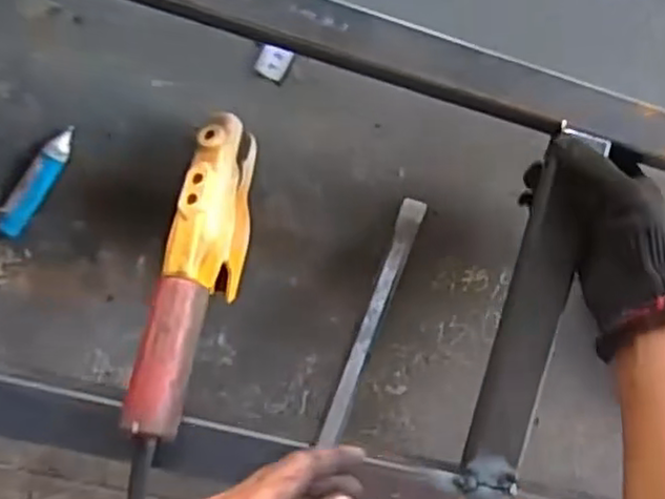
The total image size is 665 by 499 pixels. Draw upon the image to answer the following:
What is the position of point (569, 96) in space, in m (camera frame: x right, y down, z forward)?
(0.177, -0.114, 0.496)

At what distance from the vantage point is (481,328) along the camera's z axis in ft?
1.96

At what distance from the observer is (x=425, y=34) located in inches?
19.76

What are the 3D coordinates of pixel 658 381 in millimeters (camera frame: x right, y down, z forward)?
(204, 83, 404)

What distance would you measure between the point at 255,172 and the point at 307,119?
0.202 ft

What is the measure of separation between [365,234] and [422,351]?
113 millimetres

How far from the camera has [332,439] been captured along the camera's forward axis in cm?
49.9

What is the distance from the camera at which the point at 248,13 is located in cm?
51.4

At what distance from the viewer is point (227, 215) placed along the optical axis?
0.56 metres

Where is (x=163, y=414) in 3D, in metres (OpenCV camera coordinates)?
(-0.104, 0.108, 0.491)

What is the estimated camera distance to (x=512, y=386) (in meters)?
0.51

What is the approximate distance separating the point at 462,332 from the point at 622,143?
211 millimetres

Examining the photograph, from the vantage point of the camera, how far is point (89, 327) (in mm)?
620

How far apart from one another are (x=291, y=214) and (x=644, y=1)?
1.188ft

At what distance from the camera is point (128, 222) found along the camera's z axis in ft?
2.00

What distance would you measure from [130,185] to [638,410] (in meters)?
0.43

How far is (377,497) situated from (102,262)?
29.0 centimetres

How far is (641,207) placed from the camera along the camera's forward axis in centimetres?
44.7
